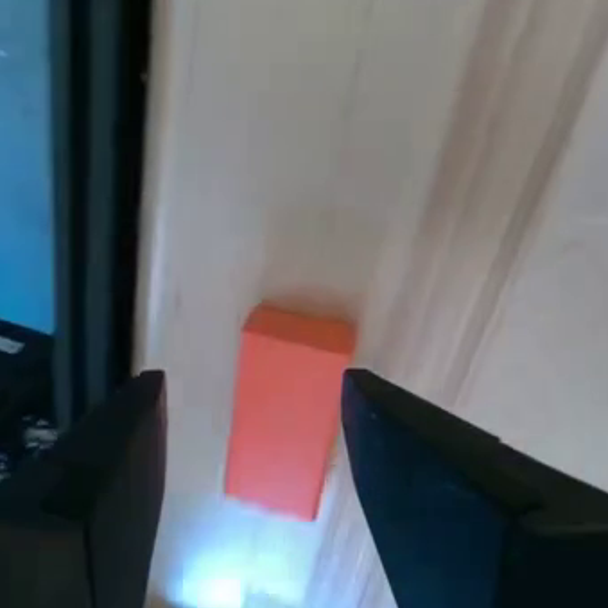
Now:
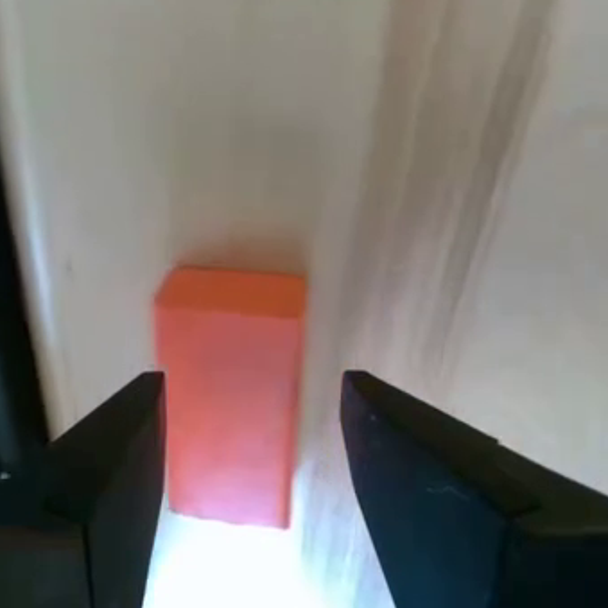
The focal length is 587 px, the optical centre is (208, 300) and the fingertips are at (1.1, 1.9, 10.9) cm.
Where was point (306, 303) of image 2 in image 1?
[356, 344]
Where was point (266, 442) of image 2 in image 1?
[311, 446]
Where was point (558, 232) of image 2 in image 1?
[550, 319]
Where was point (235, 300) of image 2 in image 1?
[302, 334]
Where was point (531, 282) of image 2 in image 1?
[528, 352]
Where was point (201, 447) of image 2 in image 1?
[258, 447]
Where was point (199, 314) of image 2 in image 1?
[275, 342]
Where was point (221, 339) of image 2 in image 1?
[289, 361]
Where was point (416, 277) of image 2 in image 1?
[441, 336]
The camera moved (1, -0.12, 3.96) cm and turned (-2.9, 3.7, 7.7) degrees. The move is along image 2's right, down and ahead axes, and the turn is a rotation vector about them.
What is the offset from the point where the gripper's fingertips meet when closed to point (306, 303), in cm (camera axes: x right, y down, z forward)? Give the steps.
Same point in image 1: (356, 344)
Lens distortion: small
Without the rotation = (356, 344) rotated by (2.9, -3.7, -7.7) degrees = (319, 297)
Parallax in x = 319 - 306 = 13 px
Pixels from centre = 319 - 208 = 111 px
Depth = (focal length * move right - pixels from centre * move ahead) / parallax = (587 * 1 - 111 * 3.96) / 13 = (587 - 439.56) / 13 = 147.44 / 13 = 11.3 cm
Right of the camera = (x - centre x) * depth / focal length = (306 - 208) * 11.3 / 587 = 1.9 cm
Down from the camera = (y - centre y) * depth / focal length = (303 - 300) * 11.3 / 587 = 0.1 cm
From the fingertips = (right, down, depth) - fingertips = (1.9, 0.1, 11.3) - (1.1, 1.9, 10.9) = (0.8, -1.8, 0.4) cm
Between the fingers? maybe
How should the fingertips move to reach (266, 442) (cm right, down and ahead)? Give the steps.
Same point in image 1: (311, 446)
Lens distortion: small
Without the rotation = (311, 446) rotated by (2.9, -3.7, -7.7) degrees = (288, 401)
Parallax in y = 401 - 442 = -41 px
Pixels from centre = 401 - 300 = 101 px
Depth = (focal length * move down - pixels from centre * move ahead) / parallax = (587 * (-0.12) - 101 * 3.96) / (-41) = (-70.44 - 399.96) / (-41) = -470.4 / (-41) = 11.5 cm
Right of the camera = (x - centre x) * depth / focal length = (266 - 208) * 11.5 / 587 = 1.1 cm
Down from the camera = (y - centre y) * depth / focal length = (442 - 300) * 11.5 / 587 = 2.8 cm
From the fingertips = (right, down, depth) - fingertips = (1.1, 2.8, 11.5) - (1.1, 1.9, 10.9) = (0.0, 0.9, 0.6) cm
Between the fingers? maybe
